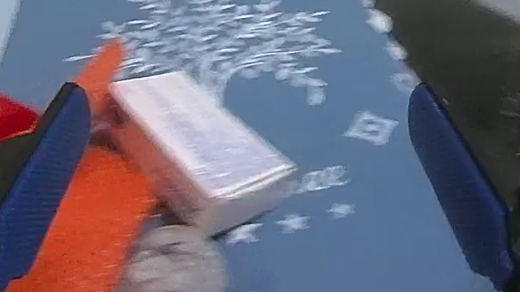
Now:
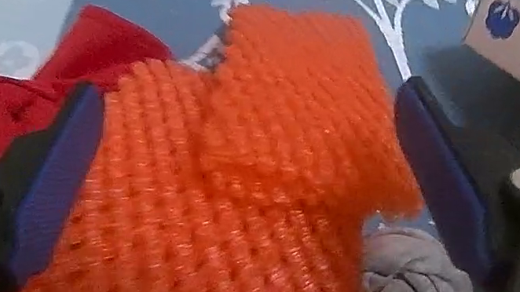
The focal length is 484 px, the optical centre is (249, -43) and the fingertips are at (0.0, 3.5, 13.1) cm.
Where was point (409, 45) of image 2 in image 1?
[229, 108]
